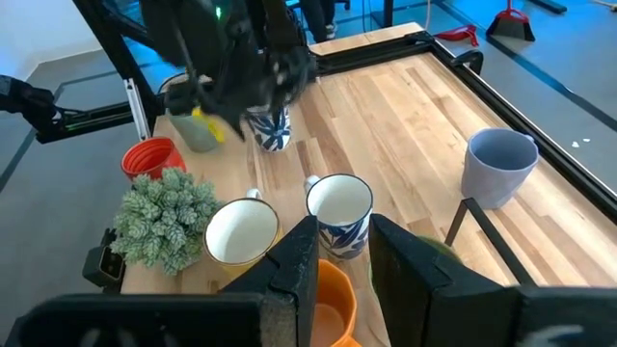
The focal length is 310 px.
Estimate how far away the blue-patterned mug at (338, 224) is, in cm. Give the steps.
Real span ~ 11.8 cm
Edge pixels: (338, 174), (338, 258)
Apparent span = 258 - 174 = 84 px
Distance = focal length * real span / apparent span = 310 * 11.8 / 84 = 43.5 cm
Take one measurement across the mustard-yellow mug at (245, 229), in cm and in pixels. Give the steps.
Real span ~ 9.0 cm
Edge pixels: (211, 256), (272, 208)
Apparent span = sqrt((272 - 211)**2 + (256 - 208)**2) = 78 px
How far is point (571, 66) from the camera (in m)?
2.173
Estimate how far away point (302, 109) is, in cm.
72.1
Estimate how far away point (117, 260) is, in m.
0.478
